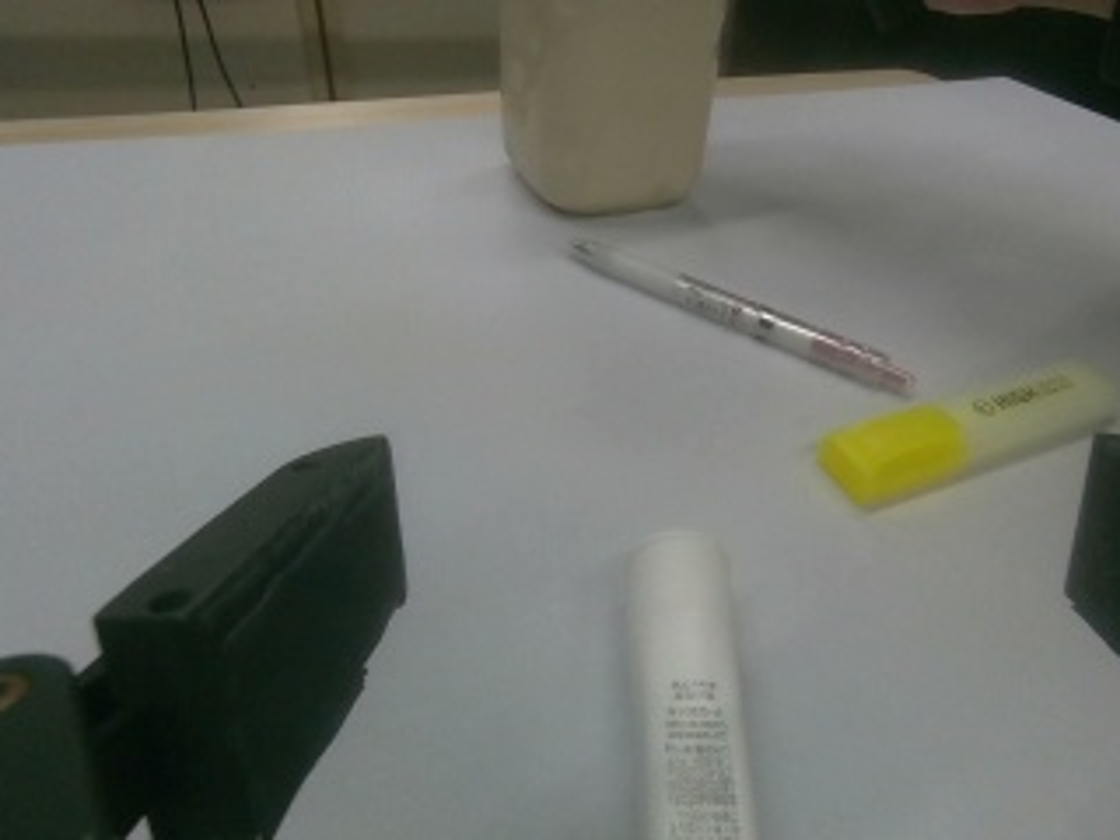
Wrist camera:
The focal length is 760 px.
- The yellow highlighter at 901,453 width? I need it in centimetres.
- roughly 2.5 centimeters
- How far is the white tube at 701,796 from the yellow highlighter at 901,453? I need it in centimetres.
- roughly 12.5 centimeters
